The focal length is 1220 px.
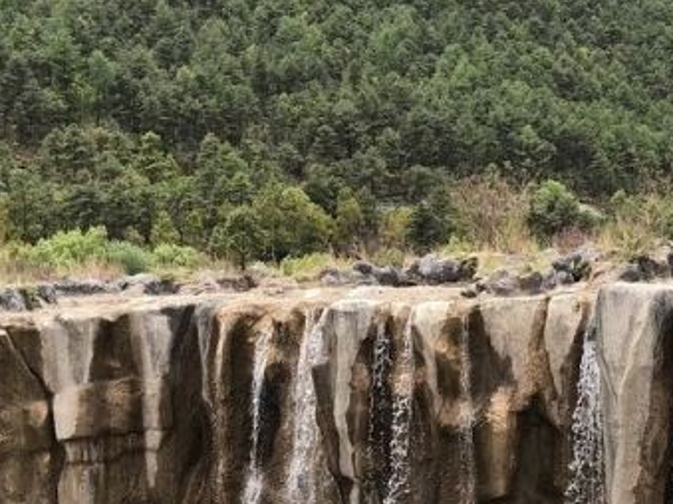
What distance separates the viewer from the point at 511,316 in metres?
13.5

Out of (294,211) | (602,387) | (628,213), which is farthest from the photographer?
(294,211)

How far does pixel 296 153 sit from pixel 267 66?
6.58 metres

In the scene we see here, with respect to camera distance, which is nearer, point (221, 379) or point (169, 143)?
point (221, 379)

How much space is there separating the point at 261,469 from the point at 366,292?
276cm

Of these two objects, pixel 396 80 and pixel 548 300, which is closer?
pixel 548 300

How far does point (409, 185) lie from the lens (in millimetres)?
40507

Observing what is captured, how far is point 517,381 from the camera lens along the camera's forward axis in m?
13.3

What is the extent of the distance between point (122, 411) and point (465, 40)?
122 feet

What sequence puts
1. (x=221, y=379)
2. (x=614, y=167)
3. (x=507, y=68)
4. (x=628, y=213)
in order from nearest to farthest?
(x=221, y=379), (x=628, y=213), (x=614, y=167), (x=507, y=68)

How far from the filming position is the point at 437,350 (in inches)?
542

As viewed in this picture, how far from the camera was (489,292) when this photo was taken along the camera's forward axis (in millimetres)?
16279

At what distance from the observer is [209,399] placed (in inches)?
631

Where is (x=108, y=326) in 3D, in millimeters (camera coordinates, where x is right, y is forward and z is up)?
(-2985, 16342, -994)

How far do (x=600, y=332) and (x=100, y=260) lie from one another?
17.5 m

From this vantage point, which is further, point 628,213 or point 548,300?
point 628,213

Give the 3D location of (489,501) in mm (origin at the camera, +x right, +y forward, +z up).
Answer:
(1704, 13370, -2779)

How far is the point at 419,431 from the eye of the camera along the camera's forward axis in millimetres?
13914

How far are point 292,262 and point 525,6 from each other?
32.7 m

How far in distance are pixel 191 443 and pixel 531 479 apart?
514 centimetres

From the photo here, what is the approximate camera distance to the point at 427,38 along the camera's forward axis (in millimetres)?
50835

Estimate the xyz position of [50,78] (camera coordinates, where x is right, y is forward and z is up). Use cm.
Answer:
(-1053, 4704, 638)

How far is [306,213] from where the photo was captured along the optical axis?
33.4 meters
